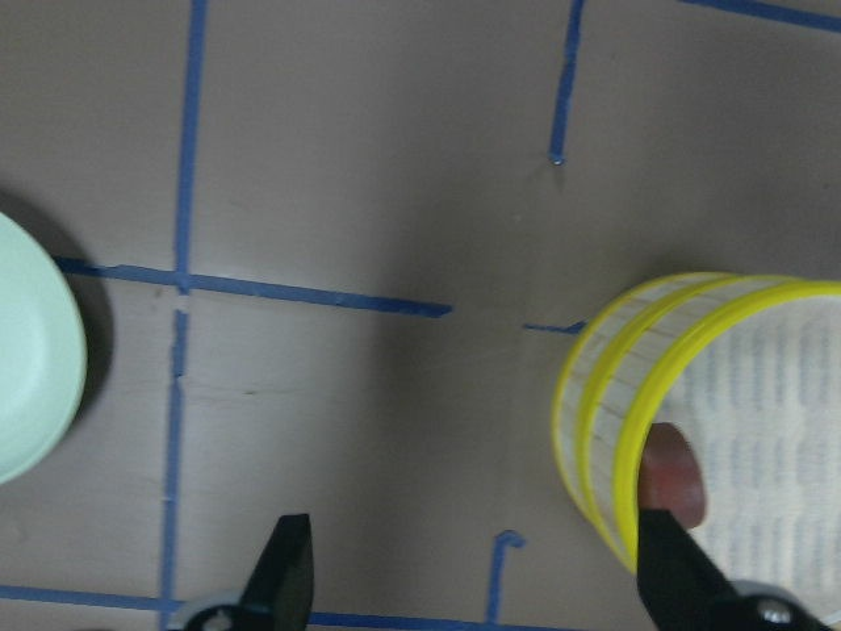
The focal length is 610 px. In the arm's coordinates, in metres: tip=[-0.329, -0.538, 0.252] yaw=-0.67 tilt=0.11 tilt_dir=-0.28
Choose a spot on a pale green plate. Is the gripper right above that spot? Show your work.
Pale green plate: pixel (42, 334)
Going straight down, the gripper lands at: (404, 372)
Gap right in the image ≈ -0.242 m
Gap up in the image ≈ 0.035 m
Image right, in the arm's axes = (cos(yaw), sin(yaw)) = (cos(-0.67), sin(-0.67)) = (0.784, -0.621)
Image up, in the arm's axes = (-sin(yaw), cos(yaw)) = (0.621, 0.784)
Move = gap right × image right + gap up × image up = -0.242 × (0.784, -0.621) + 0.035 × (0.621, 0.784) = (-0.168, 0.178) m
Target = tip + move = (-0.329, -0.538) + (-0.168, 0.178) = (-0.497, -0.360) m
Length of the move = √((-0.168)² + 0.178²) = 0.245 m
Lined up (within 0.02 m)? 0.245 ≥ 0.02, so no
